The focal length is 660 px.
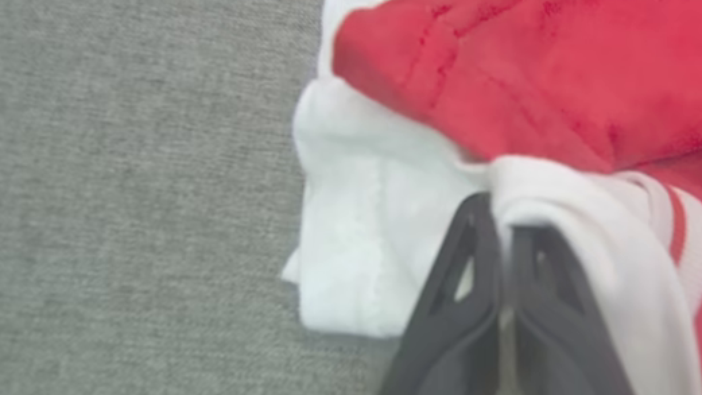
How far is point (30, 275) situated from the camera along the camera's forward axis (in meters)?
0.15

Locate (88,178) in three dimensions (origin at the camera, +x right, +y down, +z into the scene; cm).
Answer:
(-5.5, -0.4, 16.0)

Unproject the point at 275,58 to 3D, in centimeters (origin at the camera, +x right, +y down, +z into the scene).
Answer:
(-1.8, -3.4, 17.1)

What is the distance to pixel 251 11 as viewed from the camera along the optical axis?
176 mm

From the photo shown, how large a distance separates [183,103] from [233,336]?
0.181ft

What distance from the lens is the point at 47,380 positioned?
0.483 ft

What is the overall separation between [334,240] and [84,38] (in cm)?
8.0

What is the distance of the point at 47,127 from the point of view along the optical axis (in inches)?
6.46

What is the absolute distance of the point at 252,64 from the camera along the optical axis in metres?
0.17

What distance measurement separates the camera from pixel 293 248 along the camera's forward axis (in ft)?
0.51

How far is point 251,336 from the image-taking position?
5.85 inches

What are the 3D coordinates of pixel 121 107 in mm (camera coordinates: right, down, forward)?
(-50, -21, 166)

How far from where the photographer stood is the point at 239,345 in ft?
0.49

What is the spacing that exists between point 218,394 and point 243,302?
0.02 meters

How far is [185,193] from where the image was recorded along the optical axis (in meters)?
0.16

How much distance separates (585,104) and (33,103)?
0.409 feet
